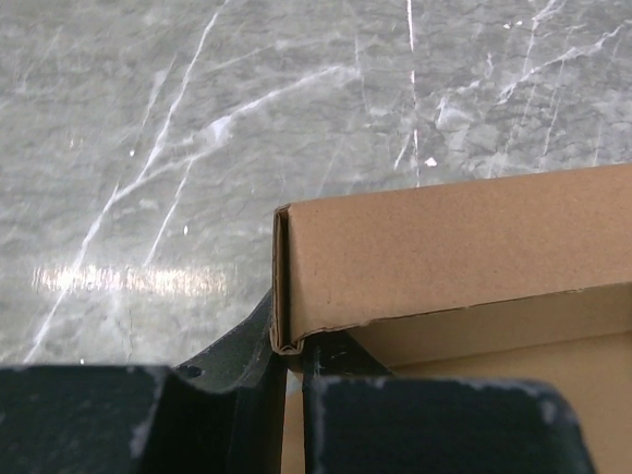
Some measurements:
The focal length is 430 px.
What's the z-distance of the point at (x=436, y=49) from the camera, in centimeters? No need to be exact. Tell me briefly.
The point at (x=436, y=49) is at a depth of 27 cm.
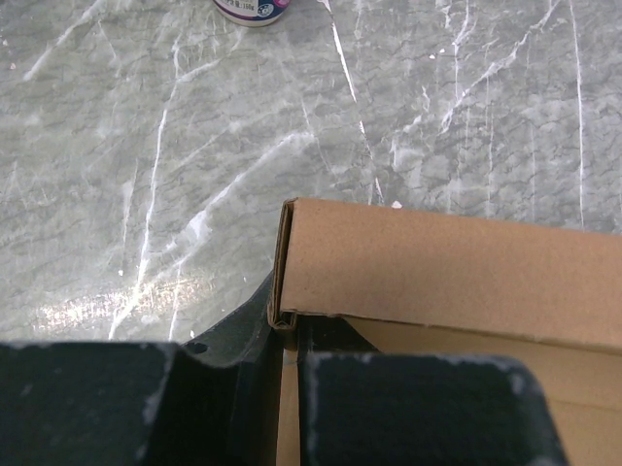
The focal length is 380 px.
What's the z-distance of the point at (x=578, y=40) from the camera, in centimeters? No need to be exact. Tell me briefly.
The point at (x=578, y=40) is at a depth of 31 cm.
